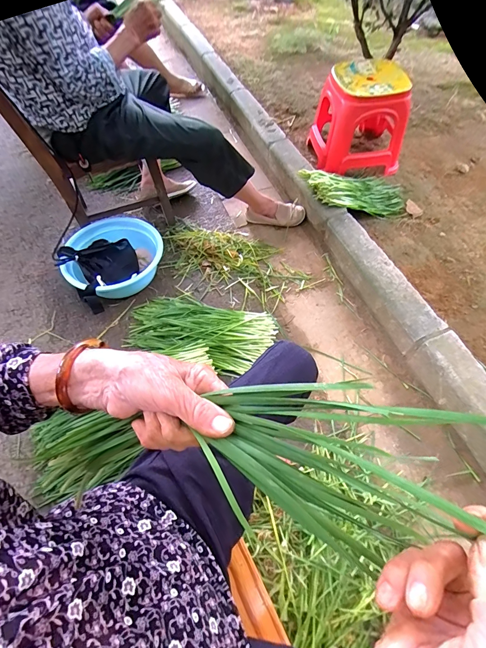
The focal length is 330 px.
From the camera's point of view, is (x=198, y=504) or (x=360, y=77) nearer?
(x=198, y=504)

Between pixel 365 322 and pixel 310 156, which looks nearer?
pixel 365 322

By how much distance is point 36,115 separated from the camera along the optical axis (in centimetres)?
81.9

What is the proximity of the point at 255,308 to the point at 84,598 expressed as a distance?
89.1 centimetres

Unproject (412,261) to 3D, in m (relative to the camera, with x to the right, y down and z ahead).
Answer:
(0.565, -0.208, 1.108)

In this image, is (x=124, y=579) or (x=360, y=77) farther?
(x=360, y=77)

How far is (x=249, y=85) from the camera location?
1735mm

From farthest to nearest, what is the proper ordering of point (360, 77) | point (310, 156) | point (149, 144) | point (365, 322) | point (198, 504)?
point (310, 156)
point (360, 77)
point (365, 322)
point (149, 144)
point (198, 504)

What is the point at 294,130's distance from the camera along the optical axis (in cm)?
152.5

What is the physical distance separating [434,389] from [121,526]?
816 millimetres

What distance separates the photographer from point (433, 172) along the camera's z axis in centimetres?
139.4

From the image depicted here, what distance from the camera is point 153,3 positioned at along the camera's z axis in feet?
2.555

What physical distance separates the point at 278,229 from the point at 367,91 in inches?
21.20

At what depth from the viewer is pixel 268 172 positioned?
1.434 m

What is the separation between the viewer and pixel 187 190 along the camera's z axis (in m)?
1.309

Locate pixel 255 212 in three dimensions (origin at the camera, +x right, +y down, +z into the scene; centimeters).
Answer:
(4.7, -41.0, 122.9)

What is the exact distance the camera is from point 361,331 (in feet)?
3.353

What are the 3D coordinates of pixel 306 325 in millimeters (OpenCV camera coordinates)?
(198, 5, 1041)

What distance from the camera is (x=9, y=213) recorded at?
1376mm

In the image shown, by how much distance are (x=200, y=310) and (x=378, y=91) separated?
96.6 centimetres

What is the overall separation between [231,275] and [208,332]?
27.1cm

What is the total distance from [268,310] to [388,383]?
16.02 inches

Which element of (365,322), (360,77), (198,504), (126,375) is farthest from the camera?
(360,77)
